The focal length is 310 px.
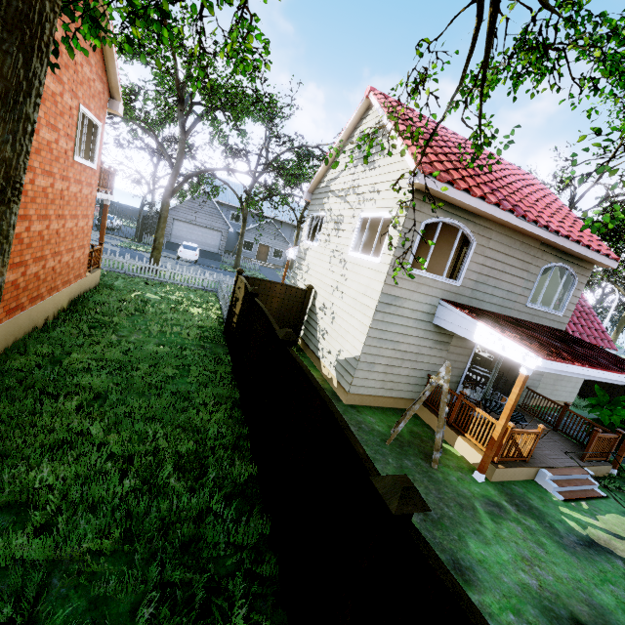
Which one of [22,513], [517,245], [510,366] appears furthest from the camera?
[510,366]

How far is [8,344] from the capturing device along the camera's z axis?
6891 mm

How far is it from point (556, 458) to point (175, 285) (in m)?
17.8

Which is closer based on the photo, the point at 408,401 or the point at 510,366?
the point at 408,401

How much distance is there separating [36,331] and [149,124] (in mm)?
17018

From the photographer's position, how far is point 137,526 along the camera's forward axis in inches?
156

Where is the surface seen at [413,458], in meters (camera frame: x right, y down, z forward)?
(2.36, 3.41, 7.29)

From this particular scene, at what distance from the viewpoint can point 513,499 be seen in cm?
682

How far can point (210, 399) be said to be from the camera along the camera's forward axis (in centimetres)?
717

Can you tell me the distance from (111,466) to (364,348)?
6117 millimetres

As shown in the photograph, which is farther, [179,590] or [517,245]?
[517,245]

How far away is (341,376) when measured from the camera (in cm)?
943

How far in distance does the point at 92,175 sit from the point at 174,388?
774cm

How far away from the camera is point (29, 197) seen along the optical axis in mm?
6598

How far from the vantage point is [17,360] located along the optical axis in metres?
6.39

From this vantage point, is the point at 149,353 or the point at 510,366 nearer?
the point at 149,353

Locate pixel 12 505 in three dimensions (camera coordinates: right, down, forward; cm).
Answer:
(-371, 238, 386)

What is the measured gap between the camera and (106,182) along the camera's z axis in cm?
1227

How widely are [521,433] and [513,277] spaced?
4786mm

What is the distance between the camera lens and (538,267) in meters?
10.0

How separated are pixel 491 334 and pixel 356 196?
614cm

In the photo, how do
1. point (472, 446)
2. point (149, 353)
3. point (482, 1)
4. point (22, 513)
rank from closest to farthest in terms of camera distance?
point (22, 513) → point (482, 1) → point (472, 446) → point (149, 353)

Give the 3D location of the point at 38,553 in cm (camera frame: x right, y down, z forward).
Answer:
(-298, 262, 340)
